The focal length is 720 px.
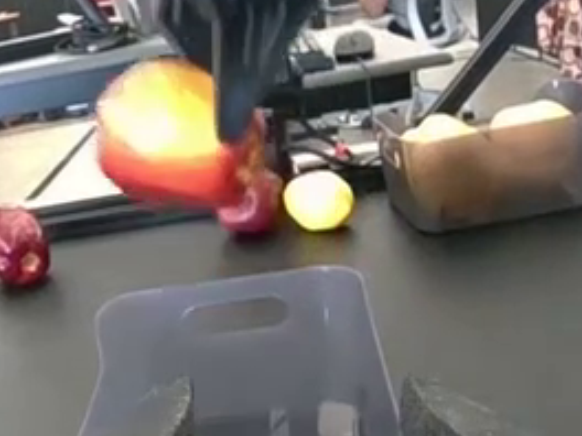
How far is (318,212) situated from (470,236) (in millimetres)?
136

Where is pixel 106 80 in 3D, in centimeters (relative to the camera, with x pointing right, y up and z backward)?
(-28.3, 20.9, -109.3)

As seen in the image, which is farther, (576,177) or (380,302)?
(576,177)

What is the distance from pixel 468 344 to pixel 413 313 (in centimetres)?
5.5

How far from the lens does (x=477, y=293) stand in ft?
1.687

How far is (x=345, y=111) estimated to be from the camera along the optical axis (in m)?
1.158

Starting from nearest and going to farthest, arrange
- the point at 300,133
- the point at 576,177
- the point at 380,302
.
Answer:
the point at 380,302 < the point at 576,177 < the point at 300,133

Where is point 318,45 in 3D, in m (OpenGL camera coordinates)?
(0.044, 0.294, -1.265)

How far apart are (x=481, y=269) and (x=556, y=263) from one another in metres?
0.054

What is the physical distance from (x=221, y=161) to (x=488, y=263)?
11.11 inches

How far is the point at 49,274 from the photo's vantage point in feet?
2.169

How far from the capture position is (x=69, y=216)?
77.8 cm

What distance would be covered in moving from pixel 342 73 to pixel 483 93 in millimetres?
396

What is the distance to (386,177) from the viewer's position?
26.72 inches

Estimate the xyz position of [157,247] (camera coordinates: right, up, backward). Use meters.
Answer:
(-0.131, -0.030, -0.688)

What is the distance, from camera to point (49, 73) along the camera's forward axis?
107.9 centimetres

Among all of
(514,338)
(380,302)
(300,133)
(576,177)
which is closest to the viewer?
(514,338)

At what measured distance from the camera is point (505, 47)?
747 millimetres

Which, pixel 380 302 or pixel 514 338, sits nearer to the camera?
pixel 514 338

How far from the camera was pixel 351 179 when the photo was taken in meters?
0.776

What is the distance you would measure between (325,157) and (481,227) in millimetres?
224

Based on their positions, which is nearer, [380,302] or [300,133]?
[380,302]

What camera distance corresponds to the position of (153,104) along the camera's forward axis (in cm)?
35.2
